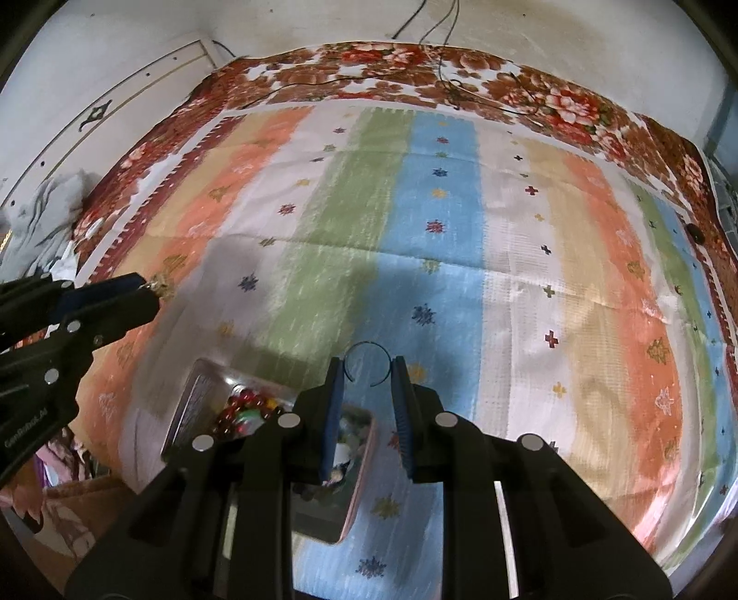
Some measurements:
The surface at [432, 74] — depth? roughly 59.9 cm
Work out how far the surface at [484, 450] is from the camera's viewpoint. roughly 6.4 cm
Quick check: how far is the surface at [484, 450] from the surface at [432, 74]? roughly 87.4 cm
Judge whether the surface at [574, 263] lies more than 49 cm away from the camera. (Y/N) N
